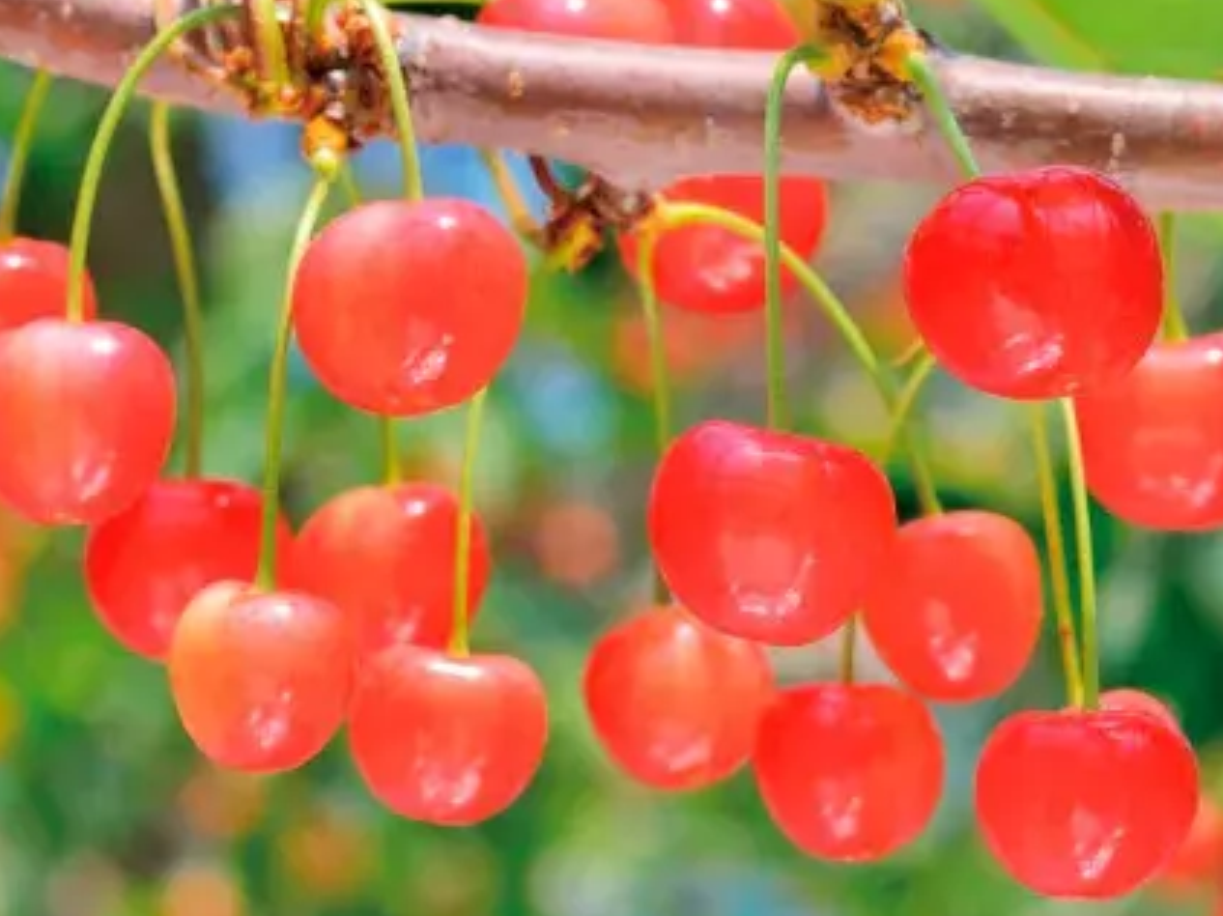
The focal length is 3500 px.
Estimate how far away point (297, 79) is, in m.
0.34
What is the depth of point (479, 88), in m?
0.34
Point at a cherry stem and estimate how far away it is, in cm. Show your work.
Location: (282, 381)
Endpoints: (259, 586), (314, 163)
Size in pixels = sqrt((314 - 259)^2 + (586 - 163)^2) = 427 px
Actual size ≈ 4.1 cm
Depth = focal length * actual size / size in pixels = 3500 * 4.1 / 427 = 33.6 cm
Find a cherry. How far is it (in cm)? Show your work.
Location: (769, 531)
Endpoints: (650, 494), (885, 566)
Size in pixels = sqrt((885 - 650)^2 + (566 - 494)^2) = 246 px
Actual size ≈ 2.2 cm
Depth = focal length * actual size / size in pixels = 3500 * 2.2 / 246 = 31.3 cm
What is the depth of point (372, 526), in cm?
36.5
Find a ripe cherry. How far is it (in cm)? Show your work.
Location: (1036, 282)
Endpoints: (905, 288), (1160, 279)
Size in pixels = sqrt((1160 - 905)^2 + (288 - 279)^2) = 255 px
Actual size ≈ 2.2 cm
Depth = focal length * actual size / size in pixels = 3500 * 2.2 / 255 = 30.2 cm
